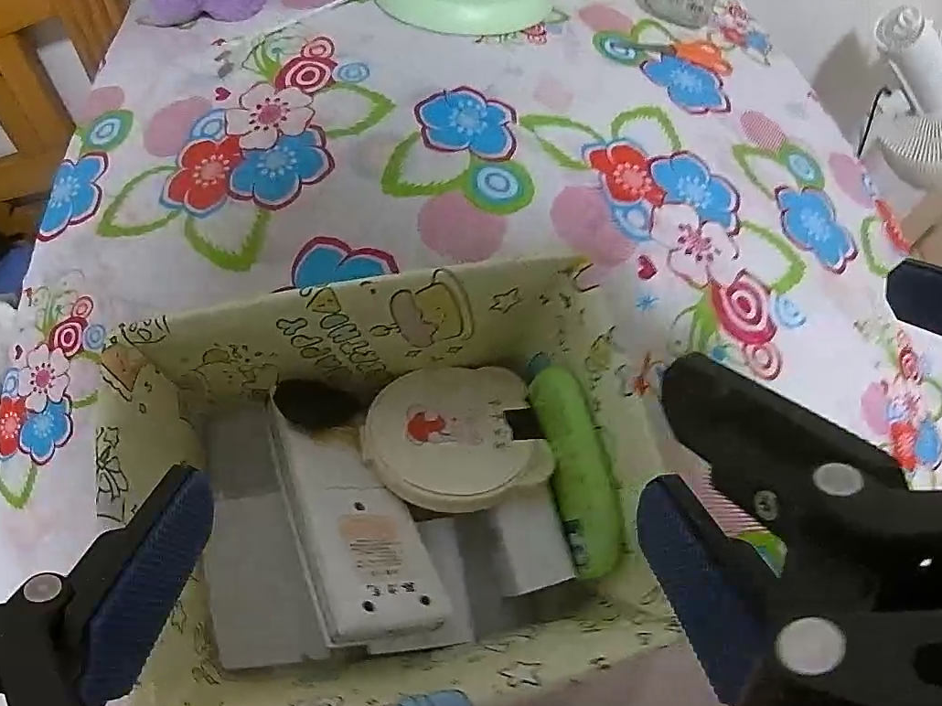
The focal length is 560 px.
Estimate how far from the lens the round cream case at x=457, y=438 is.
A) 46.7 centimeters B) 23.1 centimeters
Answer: B)
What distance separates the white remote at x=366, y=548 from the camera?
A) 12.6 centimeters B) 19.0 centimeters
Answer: B)
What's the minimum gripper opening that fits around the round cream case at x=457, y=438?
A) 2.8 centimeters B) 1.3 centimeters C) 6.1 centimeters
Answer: C)
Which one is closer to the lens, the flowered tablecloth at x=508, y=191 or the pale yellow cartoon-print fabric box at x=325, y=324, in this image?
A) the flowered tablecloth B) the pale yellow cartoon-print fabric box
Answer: B)
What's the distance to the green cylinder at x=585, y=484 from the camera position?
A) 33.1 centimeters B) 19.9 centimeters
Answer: B)
